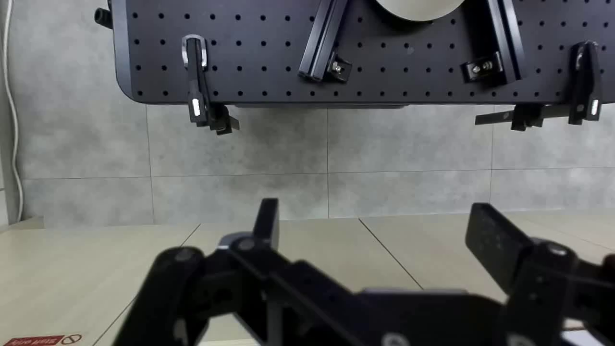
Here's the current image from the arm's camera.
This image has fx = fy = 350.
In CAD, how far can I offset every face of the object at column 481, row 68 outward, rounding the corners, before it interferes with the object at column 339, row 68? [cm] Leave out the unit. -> 13.3
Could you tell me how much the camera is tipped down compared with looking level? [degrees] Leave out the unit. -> 81
